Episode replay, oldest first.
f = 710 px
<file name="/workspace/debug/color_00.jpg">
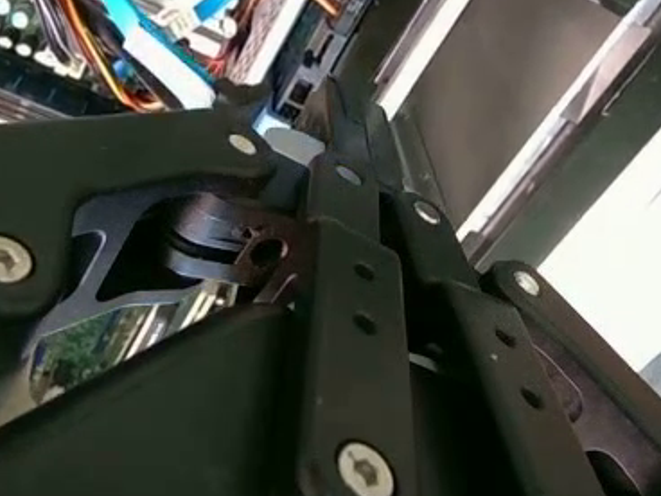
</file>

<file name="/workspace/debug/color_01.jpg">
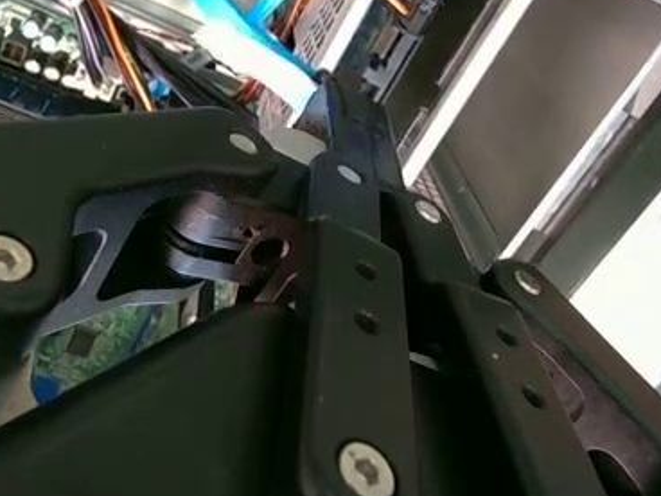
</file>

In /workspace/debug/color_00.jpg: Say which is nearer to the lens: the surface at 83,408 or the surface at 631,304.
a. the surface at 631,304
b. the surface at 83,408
b
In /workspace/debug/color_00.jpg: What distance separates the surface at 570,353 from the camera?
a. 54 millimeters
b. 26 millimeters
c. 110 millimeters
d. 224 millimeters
c
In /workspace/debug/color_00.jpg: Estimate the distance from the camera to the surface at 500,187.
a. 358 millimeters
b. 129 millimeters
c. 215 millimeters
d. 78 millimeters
c
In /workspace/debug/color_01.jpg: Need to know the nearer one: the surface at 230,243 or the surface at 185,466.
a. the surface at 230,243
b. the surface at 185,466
b
